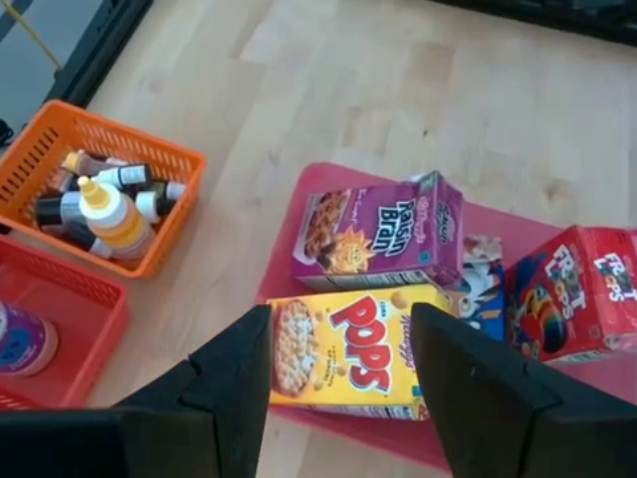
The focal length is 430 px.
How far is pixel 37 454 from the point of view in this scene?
0.035m

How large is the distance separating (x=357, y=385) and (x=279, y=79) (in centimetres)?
32.2

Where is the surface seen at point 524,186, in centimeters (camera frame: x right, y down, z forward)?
(19.4, -4.9, 41.4)

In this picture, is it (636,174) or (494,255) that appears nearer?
(494,255)

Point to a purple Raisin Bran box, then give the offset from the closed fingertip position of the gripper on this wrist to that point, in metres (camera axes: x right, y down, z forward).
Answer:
(382,233), offset (0.039, -0.024, 0.190)

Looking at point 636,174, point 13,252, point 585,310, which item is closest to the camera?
point 585,310

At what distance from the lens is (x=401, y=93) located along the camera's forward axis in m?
0.450

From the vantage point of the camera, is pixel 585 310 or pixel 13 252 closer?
pixel 585 310

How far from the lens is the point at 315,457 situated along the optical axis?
12.20 inches

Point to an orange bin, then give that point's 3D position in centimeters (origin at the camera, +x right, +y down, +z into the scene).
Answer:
(23,167), at (-24.5, -5.9, 34.4)

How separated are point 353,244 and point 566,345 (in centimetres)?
14.5

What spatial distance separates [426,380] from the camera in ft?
0.312

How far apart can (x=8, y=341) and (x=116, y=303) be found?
7.3 centimetres

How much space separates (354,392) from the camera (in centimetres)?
26.6

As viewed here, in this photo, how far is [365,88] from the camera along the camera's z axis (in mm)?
450

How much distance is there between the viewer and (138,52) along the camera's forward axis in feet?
1.482

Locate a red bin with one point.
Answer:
[70, 331]

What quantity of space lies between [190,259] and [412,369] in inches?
8.06

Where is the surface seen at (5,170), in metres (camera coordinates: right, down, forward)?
(-0.249, -0.055, 0.329)

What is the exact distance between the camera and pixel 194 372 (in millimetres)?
68
